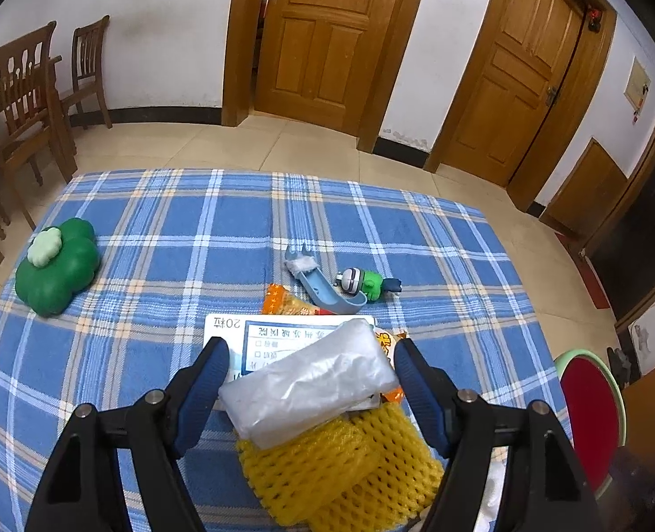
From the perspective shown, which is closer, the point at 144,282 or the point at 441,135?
the point at 144,282

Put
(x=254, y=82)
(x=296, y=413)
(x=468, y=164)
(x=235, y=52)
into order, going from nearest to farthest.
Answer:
(x=296, y=413)
(x=235, y=52)
(x=254, y=82)
(x=468, y=164)

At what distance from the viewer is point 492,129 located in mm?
1542

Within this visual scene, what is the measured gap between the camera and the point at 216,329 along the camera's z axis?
124 millimetres

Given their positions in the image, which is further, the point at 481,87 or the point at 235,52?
the point at 481,87

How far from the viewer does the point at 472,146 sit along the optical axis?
5.507ft

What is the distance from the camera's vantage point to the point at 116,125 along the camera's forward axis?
1.412 meters

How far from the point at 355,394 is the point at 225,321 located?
0.072 m

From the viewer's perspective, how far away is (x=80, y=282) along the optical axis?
0.472ft

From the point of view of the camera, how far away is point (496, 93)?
4.321ft

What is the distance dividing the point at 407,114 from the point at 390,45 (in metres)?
0.441

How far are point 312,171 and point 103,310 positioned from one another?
129.0cm

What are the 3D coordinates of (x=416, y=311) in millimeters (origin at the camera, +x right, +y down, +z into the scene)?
(72, 36, 209)

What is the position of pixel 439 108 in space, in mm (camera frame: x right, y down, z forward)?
(671, -927, 1319)

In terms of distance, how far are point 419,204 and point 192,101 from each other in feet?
5.798

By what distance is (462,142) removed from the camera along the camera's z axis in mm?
1658

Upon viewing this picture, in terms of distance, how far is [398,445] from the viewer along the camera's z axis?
12.8 cm
